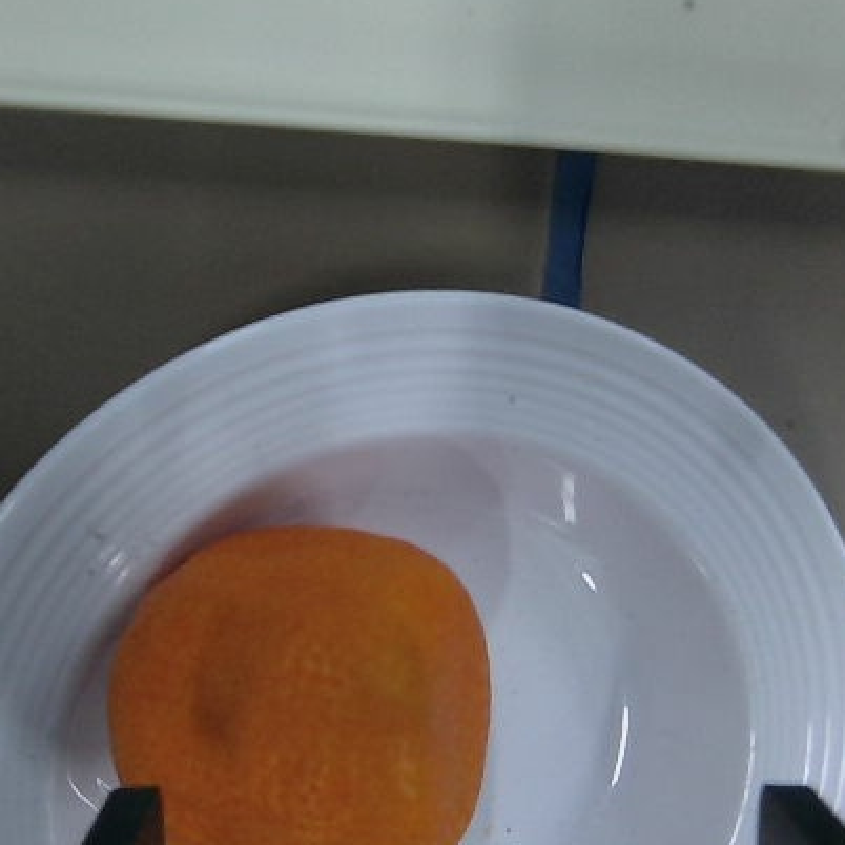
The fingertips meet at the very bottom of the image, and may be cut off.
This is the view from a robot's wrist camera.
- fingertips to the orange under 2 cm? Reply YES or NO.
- NO
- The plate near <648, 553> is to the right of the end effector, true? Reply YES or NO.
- YES
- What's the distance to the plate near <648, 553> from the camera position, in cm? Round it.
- 25 cm
